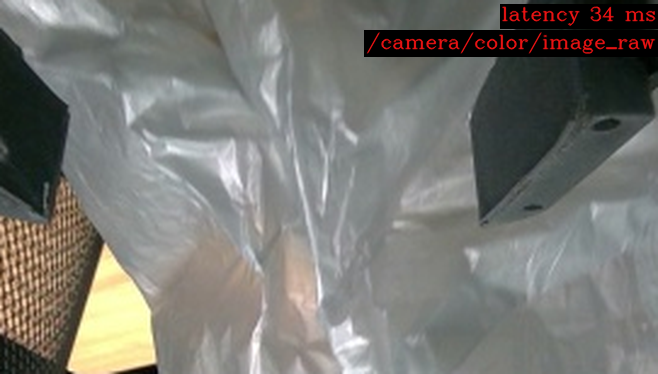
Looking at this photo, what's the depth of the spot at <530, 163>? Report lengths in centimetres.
The depth is 7.9 centimetres.
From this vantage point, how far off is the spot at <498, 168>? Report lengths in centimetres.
Close to 9.2 centimetres.
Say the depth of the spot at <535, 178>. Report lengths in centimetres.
Maybe 8.0 centimetres.
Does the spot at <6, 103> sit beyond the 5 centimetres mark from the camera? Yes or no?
Yes.
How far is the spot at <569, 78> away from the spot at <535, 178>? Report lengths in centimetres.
Looks like 1.7 centimetres.
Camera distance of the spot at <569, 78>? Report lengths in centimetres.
Somewhere near 6.8 centimetres.
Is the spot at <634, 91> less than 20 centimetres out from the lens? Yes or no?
Yes.
